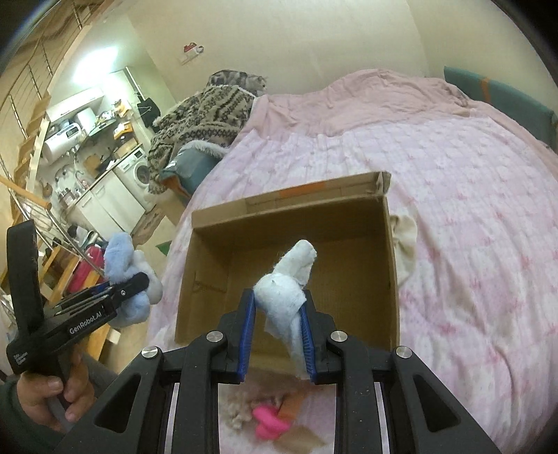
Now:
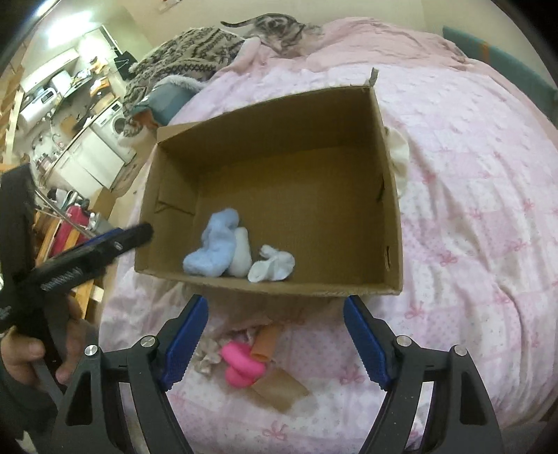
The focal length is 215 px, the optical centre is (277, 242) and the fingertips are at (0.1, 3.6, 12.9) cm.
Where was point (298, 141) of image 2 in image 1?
[320, 235]
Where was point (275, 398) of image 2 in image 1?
[297, 448]
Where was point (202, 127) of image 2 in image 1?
[235, 221]
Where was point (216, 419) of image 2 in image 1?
out of view
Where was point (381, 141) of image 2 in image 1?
[389, 241]
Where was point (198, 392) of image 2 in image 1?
[228, 442]
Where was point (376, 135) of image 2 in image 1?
[385, 236]
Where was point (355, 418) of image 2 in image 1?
out of view
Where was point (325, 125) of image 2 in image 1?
[344, 224]
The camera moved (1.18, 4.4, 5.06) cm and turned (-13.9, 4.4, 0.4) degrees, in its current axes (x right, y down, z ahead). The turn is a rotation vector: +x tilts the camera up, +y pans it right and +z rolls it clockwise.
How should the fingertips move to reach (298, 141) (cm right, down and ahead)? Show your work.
Same point in image 1: (320, 235)
Lens distortion: too large to triangulate
Depth ≈ 25.9 cm
Right of the camera ≈ 2.8 cm
Down from the camera ≈ -13.1 cm
Offset = (right, down, depth) - fingertips = (2.8, -13.1, 25.9) - (0.1, 3.6, 12.9) = (2.7, -16.7, 13.0) cm
Is that point where the fingertips would close? no
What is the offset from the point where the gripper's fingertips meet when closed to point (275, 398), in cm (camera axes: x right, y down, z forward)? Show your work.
Same point in image 1: (297, 448)
Lens distortion: too large to triangulate
Depth ≈ 16.8 cm
Right of the camera ≈ -0.1 cm
Down from the camera ≈ 15.2 cm
Offset = (right, down, depth) - fingertips = (-0.1, 15.2, 16.8) - (0.1, 3.6, 12.9) = (-0.2, 11.6, 3.9) cm
Is that point where the fingertips would close? no
